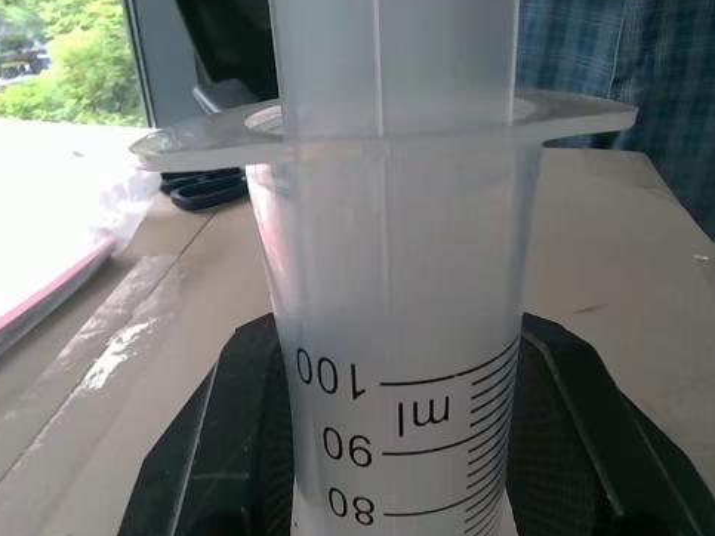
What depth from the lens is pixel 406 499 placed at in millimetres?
76

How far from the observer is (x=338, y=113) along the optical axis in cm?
6.4

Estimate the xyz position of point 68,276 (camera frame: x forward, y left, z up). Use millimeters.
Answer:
(357, 181, -5)

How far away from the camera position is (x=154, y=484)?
61mm

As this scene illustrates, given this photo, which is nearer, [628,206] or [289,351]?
[289,351]

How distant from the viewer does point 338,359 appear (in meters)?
0.071

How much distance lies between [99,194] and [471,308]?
0.430 meters

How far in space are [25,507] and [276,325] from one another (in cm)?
21.6

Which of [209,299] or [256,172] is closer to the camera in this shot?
[256,172]

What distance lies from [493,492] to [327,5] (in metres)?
0.067

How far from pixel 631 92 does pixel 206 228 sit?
1.780 ft

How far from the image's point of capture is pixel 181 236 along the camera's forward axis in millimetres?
436

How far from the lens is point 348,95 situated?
64 millimetres

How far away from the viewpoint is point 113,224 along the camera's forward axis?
41.8 centimetres

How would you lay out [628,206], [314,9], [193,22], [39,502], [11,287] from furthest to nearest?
[193,22] → [628,206] → [11,287] → [39,502] → [314,9]

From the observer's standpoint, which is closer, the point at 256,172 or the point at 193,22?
the point at 256,172

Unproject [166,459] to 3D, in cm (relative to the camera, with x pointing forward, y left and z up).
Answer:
(6.3, 2.1, -2.1)

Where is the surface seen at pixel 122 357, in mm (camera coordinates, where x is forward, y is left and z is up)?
(315, 130, -50)

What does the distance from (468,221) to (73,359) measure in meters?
0.304

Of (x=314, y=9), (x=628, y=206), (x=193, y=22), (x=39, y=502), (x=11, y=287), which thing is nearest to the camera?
(x=314, y=9)

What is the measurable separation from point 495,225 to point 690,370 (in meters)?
0.306

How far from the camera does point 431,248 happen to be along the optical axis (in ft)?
0.212

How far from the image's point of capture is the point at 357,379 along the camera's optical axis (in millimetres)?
71
